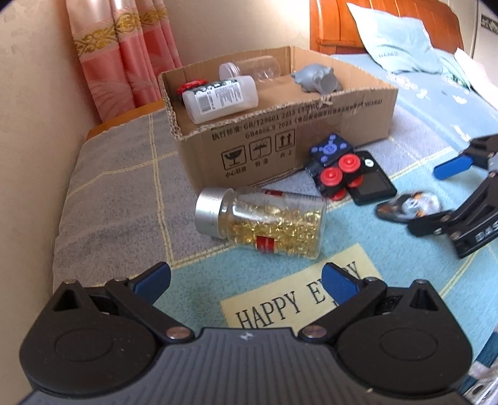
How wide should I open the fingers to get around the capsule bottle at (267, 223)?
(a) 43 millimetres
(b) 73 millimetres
(a)
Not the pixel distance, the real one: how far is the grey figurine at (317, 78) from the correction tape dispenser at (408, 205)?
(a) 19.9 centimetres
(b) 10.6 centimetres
(a)
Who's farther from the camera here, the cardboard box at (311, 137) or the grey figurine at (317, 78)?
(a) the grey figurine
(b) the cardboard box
(a)
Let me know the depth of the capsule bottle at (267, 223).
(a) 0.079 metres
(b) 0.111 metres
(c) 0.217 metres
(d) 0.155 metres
(d)
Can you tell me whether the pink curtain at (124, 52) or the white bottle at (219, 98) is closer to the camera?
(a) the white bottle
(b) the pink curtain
(a)
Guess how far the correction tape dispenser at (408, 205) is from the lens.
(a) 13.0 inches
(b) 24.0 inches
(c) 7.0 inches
(c)
